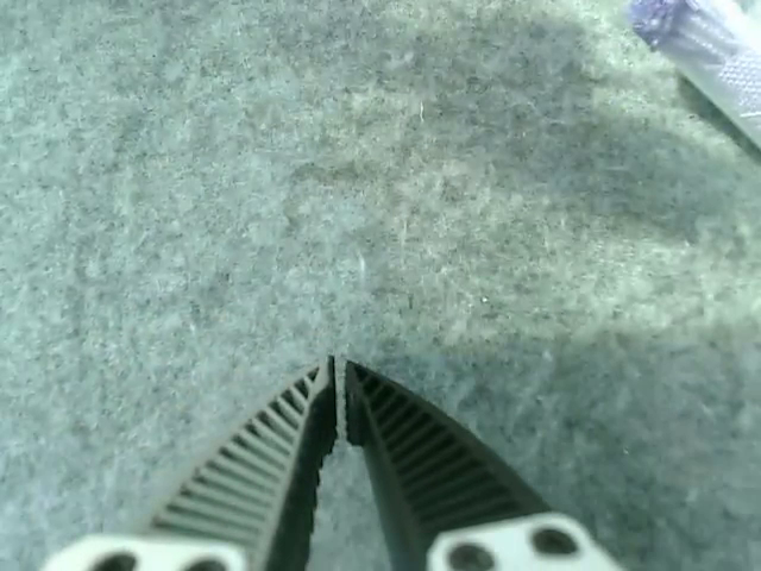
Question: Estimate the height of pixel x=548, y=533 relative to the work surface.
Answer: 2.8 in.

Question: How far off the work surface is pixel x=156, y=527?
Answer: 2.8 in.

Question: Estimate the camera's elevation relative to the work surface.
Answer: 6.0 in.

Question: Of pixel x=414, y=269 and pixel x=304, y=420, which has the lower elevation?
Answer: Pixel x=414, y=269.

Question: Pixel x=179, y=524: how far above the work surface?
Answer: 2.8 in.

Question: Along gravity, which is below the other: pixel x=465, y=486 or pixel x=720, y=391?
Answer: Pixel x=720, y=391.

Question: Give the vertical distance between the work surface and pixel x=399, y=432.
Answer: 1.7 in.

